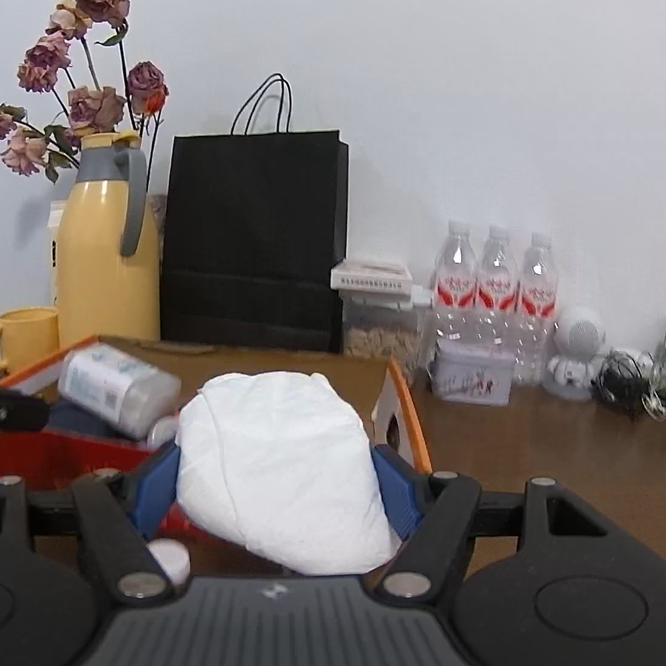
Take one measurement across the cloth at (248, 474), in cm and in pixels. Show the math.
True size ~ 5.8 cm
Edge pixels: (178, 476), (374, 471)
Size in pixels = sqrt((374 - 178)**2 + (476 - 471)**2) = 196 px
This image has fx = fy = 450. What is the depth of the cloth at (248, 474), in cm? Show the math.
Distance from the camera = focal length * true size / size in pixels = 450 * 5.8 / 196 = 13.3 cm
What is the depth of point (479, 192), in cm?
59.4
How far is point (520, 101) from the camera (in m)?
0.537
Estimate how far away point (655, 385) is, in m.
0.497
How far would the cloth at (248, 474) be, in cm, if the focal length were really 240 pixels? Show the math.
Distance from the camera = focal length * true size / size in pixels = 240 * 5.8 / 196 = 7.1 cm
